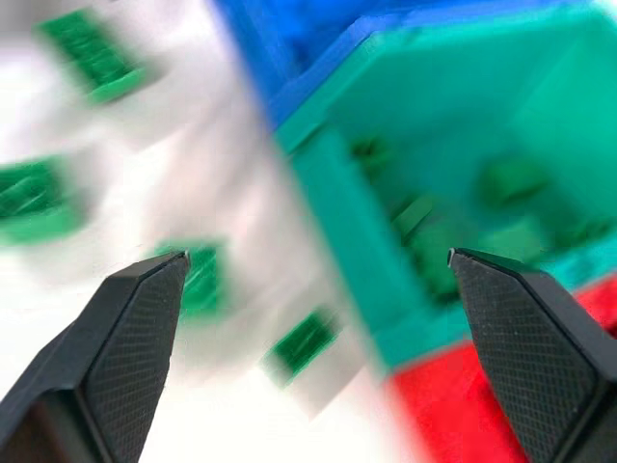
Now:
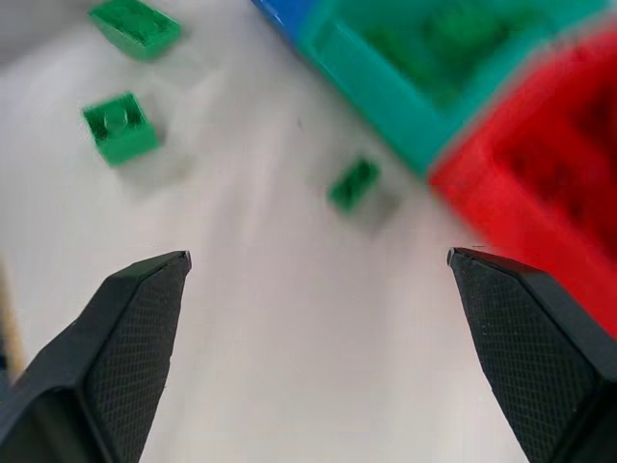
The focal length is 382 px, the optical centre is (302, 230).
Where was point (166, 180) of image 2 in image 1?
[83, 271]
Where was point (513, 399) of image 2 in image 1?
on the gripper
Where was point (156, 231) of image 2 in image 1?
hidden
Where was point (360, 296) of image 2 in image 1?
out of view
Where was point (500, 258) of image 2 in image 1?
on the gripper
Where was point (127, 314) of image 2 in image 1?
on the gripper
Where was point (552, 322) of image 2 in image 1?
on the gripper
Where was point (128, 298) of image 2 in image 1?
on the gripper
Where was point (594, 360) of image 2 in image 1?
on the gripper
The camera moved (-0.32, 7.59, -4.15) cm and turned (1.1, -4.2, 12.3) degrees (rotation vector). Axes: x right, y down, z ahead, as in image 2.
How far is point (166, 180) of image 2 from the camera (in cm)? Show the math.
Same point in image 1: (83, 271)
Lens distortion: small
With the camera's turn undone = (83, 271) rotated by (-1.1, 4.2, -12.3) degrees = (132, 318)
Parallax in y = 318 − 180 = 138 px
Pixels from centre = 318 − 230 = 88 px
Depth = (focal length × move down − pixels from centre × move ahead) ÷ parallax = (382 × 7.59 − 88 × (-4.15)) ÷ 138 = (2899.38 − (-365.2)) ÷ 138 = 3264.58 ÷ 138 = 23.7 cm
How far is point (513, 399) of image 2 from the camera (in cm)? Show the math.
Same point in image 1: it moves with the camera, so can't triangulate
Estimated depth ≈ 7.4 cm
